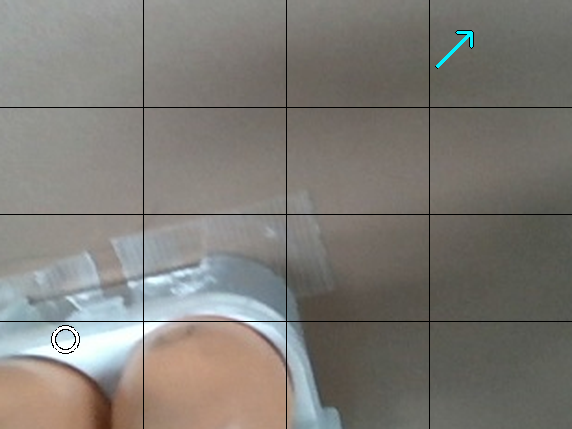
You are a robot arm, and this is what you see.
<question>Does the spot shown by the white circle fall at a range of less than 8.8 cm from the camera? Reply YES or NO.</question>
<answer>NO</answer>
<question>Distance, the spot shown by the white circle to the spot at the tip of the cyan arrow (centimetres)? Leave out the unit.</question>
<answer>12.5</answer>
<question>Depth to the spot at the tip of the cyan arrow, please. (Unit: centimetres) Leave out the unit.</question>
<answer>18.3</answer>
